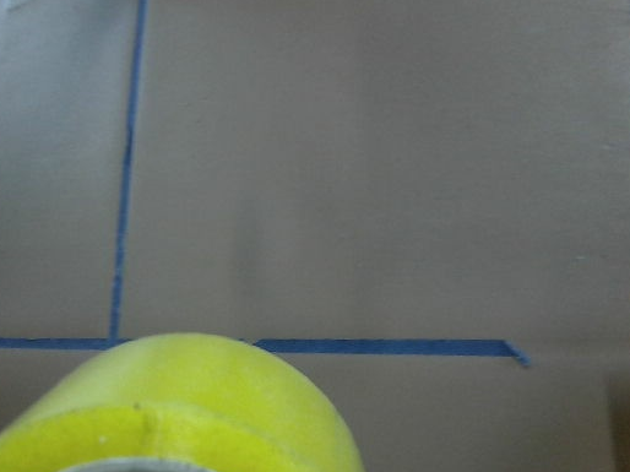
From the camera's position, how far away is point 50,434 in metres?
0.10

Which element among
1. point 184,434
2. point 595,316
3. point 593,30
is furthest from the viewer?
point 593,30

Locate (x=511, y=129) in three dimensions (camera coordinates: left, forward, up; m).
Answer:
(-0.123, 0.361, 0.067)

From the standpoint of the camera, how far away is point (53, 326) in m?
0.45

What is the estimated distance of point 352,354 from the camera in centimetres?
36.3

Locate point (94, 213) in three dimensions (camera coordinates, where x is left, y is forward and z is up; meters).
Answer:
(0.181, 0.460, 0.018)

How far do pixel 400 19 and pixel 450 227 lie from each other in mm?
156

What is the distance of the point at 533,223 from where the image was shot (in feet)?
1.13

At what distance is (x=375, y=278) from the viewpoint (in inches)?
14.51

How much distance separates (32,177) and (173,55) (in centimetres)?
16.7

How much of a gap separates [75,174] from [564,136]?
377 millimetres

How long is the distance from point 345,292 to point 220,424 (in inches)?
10.54

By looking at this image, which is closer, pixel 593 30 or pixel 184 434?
pixel 184 434

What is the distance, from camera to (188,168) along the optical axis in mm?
438

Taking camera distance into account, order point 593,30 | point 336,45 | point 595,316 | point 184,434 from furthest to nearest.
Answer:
point 336,45 > point 593,30 > point 595,316 > point 184,434

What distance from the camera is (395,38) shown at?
1.320 ft

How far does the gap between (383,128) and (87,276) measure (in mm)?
259

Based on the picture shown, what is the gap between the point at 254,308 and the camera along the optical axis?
393 mm

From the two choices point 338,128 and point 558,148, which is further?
point 338,128

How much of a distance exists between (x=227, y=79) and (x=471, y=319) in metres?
0.26

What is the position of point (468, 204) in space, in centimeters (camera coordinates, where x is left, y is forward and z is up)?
(-9.6, 35.9, 2.0)

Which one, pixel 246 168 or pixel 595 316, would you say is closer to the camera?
pixel 595 316

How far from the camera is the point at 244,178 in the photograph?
418 millimetres
